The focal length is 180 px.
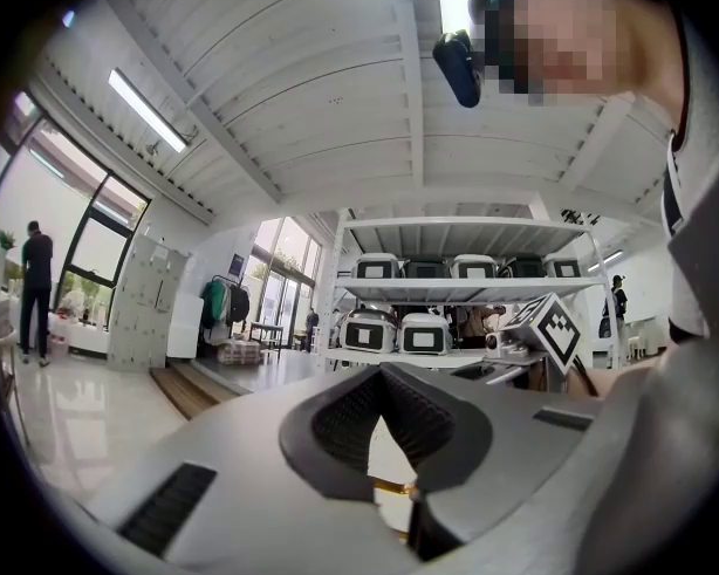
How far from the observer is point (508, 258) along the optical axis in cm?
96.2

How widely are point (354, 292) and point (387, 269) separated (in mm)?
306

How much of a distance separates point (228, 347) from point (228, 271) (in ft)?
5.071

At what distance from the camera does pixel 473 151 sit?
4.207 feet

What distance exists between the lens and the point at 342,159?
1640 mm

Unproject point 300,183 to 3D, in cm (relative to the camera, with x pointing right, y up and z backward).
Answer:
(-77.3, 132.7, -200.7)

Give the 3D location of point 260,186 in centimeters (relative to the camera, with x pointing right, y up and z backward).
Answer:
(-121.6, 120.4, -181.6)

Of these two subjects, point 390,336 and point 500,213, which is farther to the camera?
point 500,213

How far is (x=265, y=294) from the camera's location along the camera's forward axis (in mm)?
4082

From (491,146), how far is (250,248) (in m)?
4.386

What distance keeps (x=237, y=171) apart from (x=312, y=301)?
424.5 centimetres

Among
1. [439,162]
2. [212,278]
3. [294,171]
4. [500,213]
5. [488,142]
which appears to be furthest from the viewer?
[500,213]

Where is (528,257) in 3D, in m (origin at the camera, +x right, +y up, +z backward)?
(1.115, 0.192, -0.868)

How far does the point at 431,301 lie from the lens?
1.384 m

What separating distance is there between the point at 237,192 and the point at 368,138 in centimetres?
204.9

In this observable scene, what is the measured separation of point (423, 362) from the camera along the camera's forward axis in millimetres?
809

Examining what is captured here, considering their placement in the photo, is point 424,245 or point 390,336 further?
point 424,245

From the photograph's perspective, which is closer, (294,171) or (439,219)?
(439,219)

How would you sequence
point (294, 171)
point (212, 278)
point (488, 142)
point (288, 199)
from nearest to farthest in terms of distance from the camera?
1. point (488, 142)
2. point (294, 171)
3. point (288, 199)
4. point (212, 278)

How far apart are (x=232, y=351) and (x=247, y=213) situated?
210.6 centimetres

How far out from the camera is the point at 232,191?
2.102 metres

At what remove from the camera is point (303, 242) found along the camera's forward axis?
18.265 feet

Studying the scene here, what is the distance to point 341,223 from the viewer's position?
1172mm
